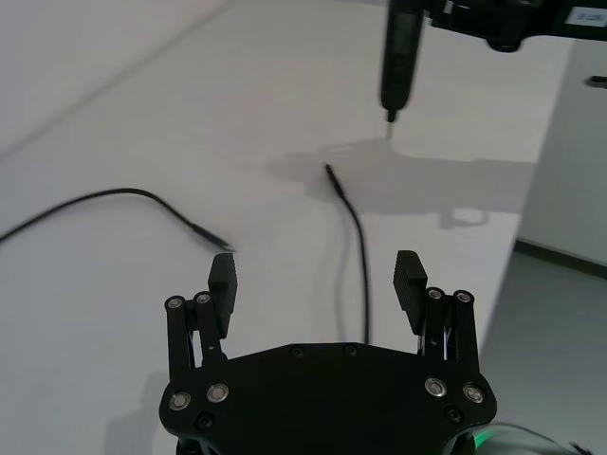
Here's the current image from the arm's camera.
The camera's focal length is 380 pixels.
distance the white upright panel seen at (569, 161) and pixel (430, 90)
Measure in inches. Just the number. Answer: 30.2
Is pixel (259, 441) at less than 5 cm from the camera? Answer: no
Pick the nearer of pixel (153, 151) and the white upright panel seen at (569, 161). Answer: pixel (153, 151)
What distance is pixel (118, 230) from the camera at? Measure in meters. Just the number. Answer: 0.331
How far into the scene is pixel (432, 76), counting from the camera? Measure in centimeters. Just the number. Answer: 44.2
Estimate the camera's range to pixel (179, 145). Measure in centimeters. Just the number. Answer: 40.8
